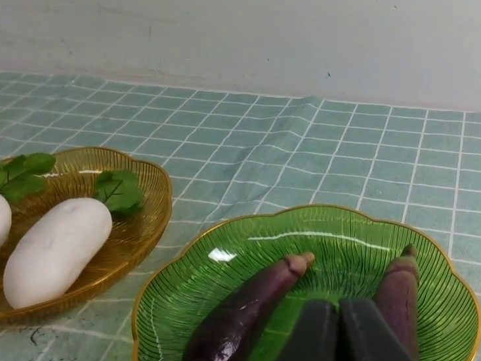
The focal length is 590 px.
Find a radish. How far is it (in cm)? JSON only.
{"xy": [59, 245], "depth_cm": 49.0}
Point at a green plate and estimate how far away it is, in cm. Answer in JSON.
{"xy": [354, 241], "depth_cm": 52.5}
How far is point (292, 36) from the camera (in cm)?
80.4
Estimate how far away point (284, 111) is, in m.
0.806
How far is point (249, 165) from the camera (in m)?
0.682
